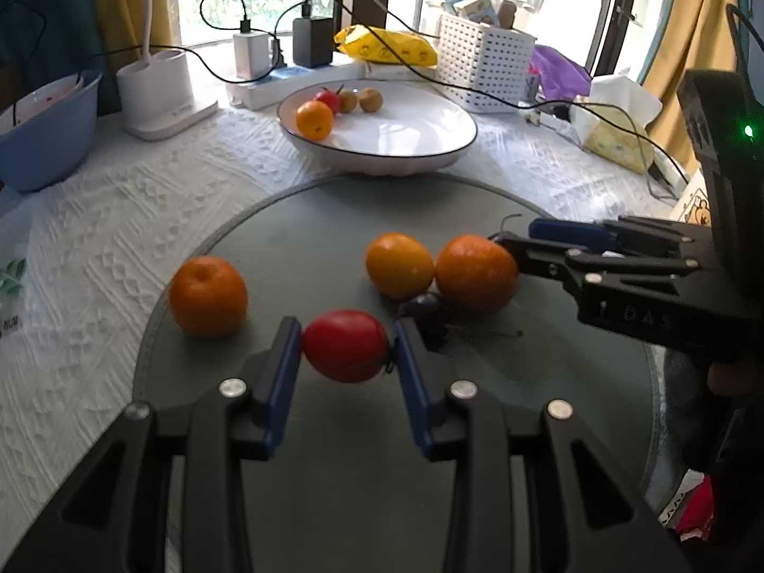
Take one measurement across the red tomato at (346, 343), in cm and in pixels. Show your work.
Real span ~ 2.7 cm
Endpoints: (346, 309), (346, 383)
Apparent span = 383 - 309 = 74 px
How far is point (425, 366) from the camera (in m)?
0.088
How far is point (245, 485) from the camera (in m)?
0.101
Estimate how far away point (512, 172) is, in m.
0.269
